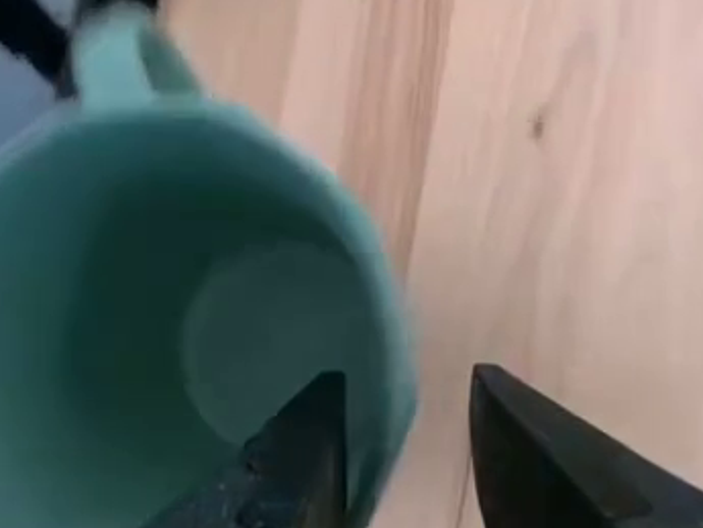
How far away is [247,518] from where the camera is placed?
0.191 ft

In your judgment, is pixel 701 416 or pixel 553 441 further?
pixel 701 416

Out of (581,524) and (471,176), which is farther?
(471,176)

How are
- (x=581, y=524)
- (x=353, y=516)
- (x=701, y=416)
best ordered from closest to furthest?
(x=581, y=524), (x=353, y=516), (x=701, y=416)

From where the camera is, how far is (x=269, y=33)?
0.678ft

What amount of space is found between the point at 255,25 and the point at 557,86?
0.093 metres

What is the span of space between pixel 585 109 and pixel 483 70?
0.031 metres

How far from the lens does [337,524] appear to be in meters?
0.078

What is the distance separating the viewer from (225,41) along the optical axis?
20.9 centimetres

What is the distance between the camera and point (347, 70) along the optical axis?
0.657ft

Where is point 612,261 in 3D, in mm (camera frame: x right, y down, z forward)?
(71, 0, 179)

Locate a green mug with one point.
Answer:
[149,314]

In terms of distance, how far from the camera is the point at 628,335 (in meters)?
0.177

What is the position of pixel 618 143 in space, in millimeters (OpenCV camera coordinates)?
(73, -33, 182)

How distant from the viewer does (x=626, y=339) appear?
17.7 cm

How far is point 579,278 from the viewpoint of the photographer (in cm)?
18.1

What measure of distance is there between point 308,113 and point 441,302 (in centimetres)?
7.0

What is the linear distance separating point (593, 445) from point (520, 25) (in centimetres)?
14.8
